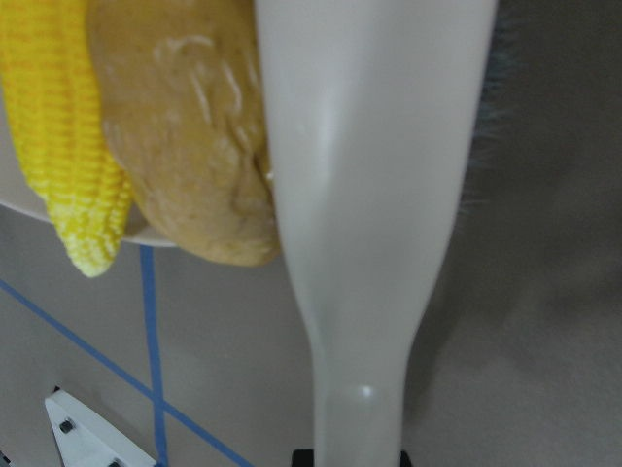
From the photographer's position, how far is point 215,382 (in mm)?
255

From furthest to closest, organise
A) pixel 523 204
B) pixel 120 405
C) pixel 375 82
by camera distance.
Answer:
1. pixel 120 405
2. pixel 523 204
3. pixel 375 82

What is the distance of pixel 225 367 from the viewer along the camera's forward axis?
0.796 feet

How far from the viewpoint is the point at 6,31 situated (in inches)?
4.59

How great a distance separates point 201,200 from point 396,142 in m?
0.051

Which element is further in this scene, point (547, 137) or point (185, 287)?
point (185, 287)

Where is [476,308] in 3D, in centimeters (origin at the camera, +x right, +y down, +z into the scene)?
(5.4, 2.5, 14.7)

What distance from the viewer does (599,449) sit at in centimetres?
14.4

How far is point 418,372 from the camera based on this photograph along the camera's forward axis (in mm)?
172

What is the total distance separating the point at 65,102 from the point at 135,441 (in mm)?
315

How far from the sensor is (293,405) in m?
0.224

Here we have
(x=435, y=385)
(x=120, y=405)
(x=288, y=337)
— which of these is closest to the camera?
(x=435, y=385)

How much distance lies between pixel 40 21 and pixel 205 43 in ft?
0.166

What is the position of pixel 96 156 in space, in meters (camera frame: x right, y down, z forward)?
(-0.062, -0.022, 0.130)

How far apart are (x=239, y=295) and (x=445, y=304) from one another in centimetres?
9.9

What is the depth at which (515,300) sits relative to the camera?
0.139 m

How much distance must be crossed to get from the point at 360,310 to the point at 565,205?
6.3 cm

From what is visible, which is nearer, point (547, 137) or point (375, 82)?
point (375, 82)

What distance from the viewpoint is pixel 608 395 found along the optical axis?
135 millimetres

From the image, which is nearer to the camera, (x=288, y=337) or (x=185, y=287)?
(x=288, y=337)

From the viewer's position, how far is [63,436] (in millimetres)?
397

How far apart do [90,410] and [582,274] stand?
0.390 metres

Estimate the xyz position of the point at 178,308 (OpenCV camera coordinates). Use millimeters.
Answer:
(-73, 42, 244)
